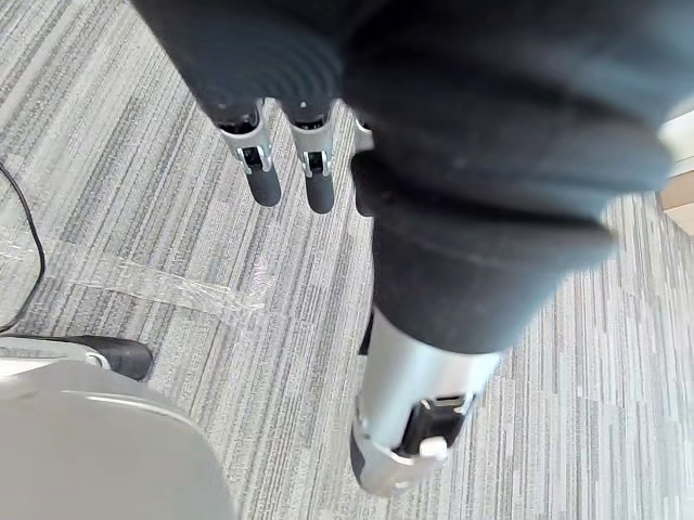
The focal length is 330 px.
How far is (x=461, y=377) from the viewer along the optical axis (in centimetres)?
6.5

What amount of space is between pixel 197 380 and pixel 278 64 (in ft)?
1.724

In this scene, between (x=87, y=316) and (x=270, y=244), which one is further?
(x=270, y=244)

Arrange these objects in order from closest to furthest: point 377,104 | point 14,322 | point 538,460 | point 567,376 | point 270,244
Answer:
point 377,104 → point 14,322 → point 270,244 → point 538,460 → point 567,376

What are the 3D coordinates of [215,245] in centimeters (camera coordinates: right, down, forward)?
(-23.0, -4.0, 53.6)

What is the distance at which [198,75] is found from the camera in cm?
6.6

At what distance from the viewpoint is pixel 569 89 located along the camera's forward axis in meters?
0.040

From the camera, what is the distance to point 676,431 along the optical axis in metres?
1.385

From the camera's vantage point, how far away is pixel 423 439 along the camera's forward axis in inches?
2.97

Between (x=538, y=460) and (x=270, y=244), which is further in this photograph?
(x=538, y=460)

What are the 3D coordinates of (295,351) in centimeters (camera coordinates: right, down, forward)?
(-10.6, 14.2, 57.2)

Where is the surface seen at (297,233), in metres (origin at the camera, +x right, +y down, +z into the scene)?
(-0.110, -0.068, 0.614)

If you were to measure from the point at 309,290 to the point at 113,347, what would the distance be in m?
0.297

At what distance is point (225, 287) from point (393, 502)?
505 mm

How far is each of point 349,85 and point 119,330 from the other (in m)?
0.531

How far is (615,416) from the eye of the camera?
1.137 metres

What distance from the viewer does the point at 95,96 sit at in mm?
493

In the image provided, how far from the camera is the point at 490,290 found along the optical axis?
53mm

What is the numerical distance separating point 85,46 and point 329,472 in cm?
78.6

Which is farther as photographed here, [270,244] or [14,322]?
[270,244]

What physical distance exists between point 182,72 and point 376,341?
0.069 meters

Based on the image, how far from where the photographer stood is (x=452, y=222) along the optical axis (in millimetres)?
49

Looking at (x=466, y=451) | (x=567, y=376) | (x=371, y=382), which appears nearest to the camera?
(x=371, y=382)
